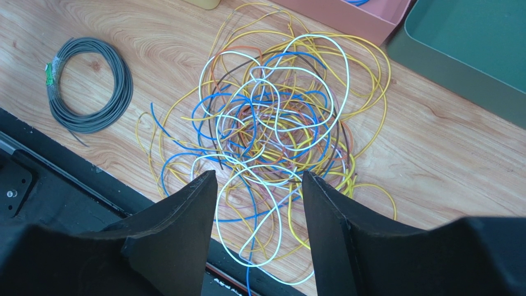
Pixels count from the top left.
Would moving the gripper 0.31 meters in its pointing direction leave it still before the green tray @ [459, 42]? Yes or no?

no

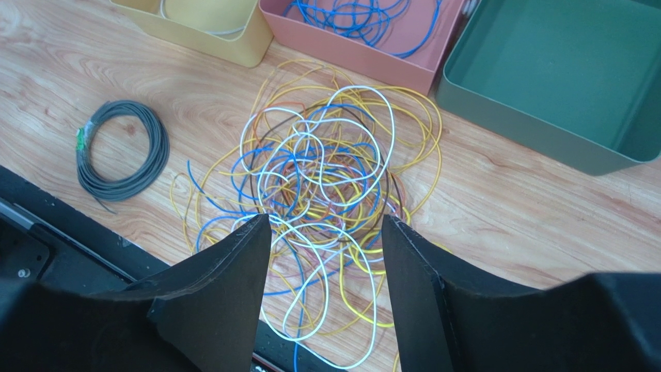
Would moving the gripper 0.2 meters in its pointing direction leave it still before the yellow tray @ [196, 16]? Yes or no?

yes

